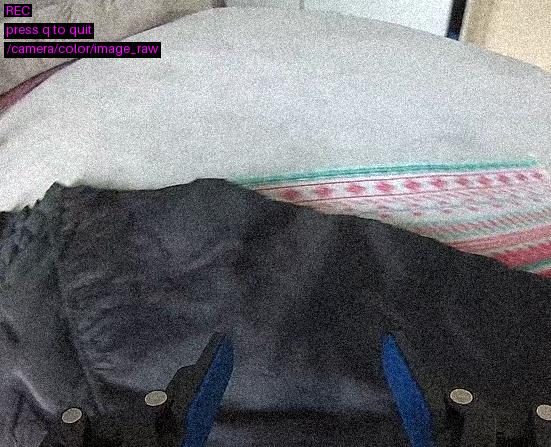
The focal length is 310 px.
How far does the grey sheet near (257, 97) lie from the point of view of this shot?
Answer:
0.391 metres
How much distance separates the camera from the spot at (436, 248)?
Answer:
0.197 metres
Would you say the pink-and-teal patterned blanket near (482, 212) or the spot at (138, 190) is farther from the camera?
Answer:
the spot at (138, 190)
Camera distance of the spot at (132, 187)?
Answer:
0.290 metres
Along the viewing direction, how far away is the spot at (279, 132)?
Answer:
0.322 metres
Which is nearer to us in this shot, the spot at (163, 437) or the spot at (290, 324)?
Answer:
the spot at (163, 437)
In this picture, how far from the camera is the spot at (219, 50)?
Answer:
0.582 metres
